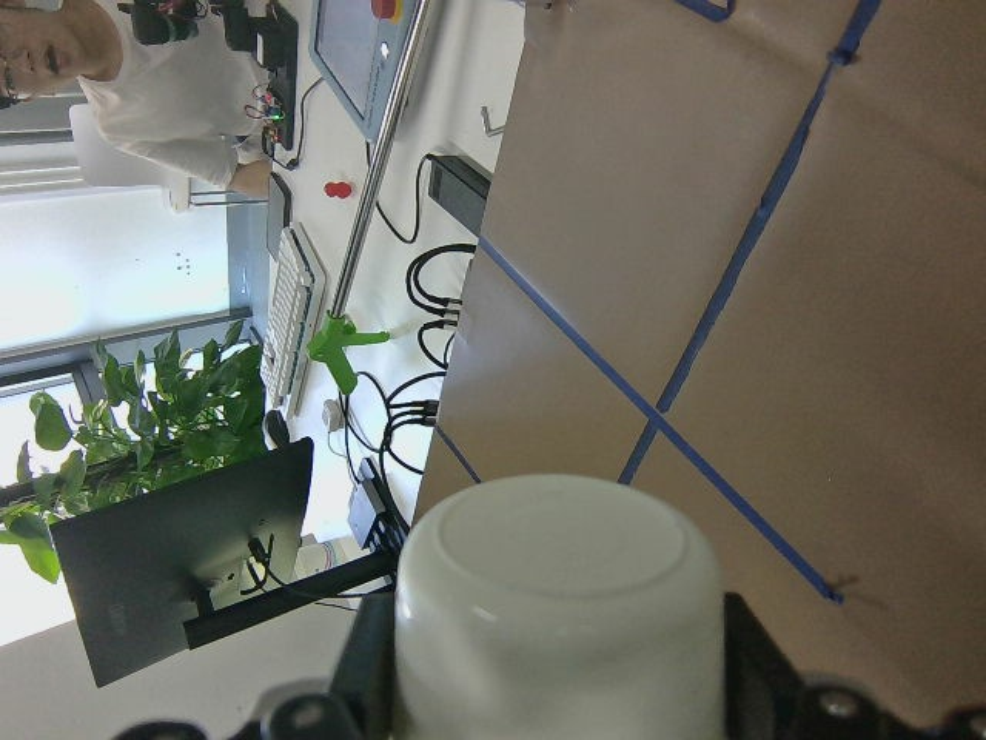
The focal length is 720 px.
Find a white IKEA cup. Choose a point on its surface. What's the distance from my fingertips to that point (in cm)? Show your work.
Where the fingertips would meet: at (548, 628), depth ≈ 16.0 cm
White IKEA cup: at (560, 597), depth ≈ 11.0 cm
Forward = object depth - fingertip depth = 11.0 - 16.0 = -5.0 cm
Right of the fingertips ≈ -0.2 cm
Down from the fingertips ≈ -2.3 cm
Straight-line distance = √(forward² + right² + down²) = √((-5.0)² + (-0.2)² + (-2.3)²) = 5.5 cm
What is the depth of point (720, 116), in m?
0.414
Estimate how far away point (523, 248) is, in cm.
59.2
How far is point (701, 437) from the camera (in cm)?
48.2
